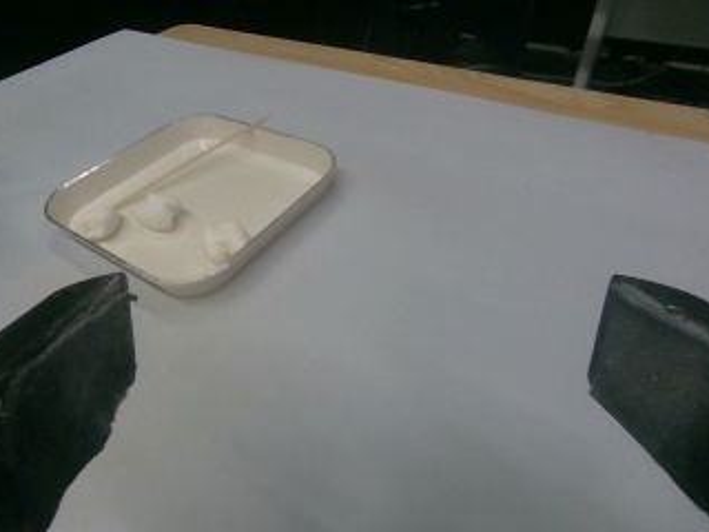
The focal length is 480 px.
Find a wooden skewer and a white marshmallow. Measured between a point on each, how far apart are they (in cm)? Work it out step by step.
Wooden skewer: at (189, 160), depth ≈ 36.2 cm
White marshmallow: at (224, 238), depth ≈ 27.5 cm
Gap across the image ≈ 7.6 cm
Depth gap = 36.2 − 27.5 = 8.7 cm
Total distance = √(gap across the image² + depth gap²) = √(7.6² + 8.7²) = 11.6 cm
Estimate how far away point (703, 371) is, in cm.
6.9
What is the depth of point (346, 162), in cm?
34.4
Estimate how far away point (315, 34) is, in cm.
151.4
